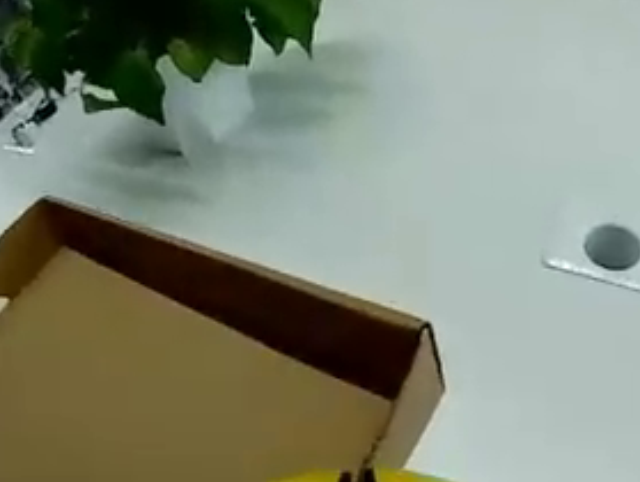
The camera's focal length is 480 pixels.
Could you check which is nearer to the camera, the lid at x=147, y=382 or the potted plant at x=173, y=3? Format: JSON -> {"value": "lid"}
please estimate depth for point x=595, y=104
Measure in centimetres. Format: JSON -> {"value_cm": 40.1}
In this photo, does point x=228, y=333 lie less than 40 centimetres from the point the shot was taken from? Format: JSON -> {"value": true}
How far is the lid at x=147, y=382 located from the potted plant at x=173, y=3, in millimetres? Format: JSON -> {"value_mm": 364}
